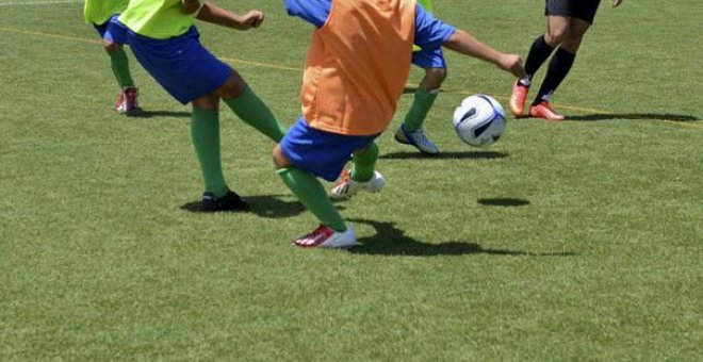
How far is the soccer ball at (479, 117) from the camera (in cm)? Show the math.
Edges: (451, 120), (506, 120)
Physical size ≈ 29.9 cm
Apparent size = 506 - 451 = 55 px
Focal length ≈ 2160 px
Depth = focal length * physical size / apparent size = 2160 * 29.9 / 55 = 1174.3 cm
